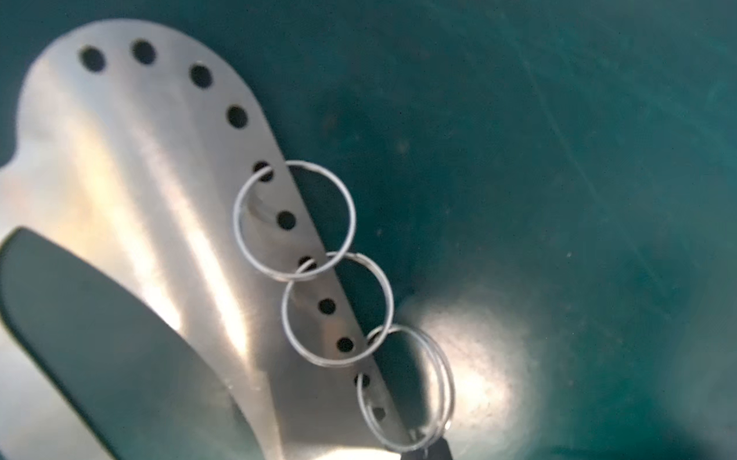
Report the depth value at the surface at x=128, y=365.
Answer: About 3.7 inches.
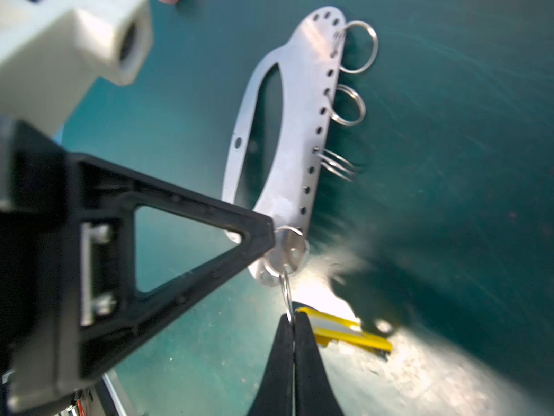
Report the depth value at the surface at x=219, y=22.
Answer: About 7.5 inches.
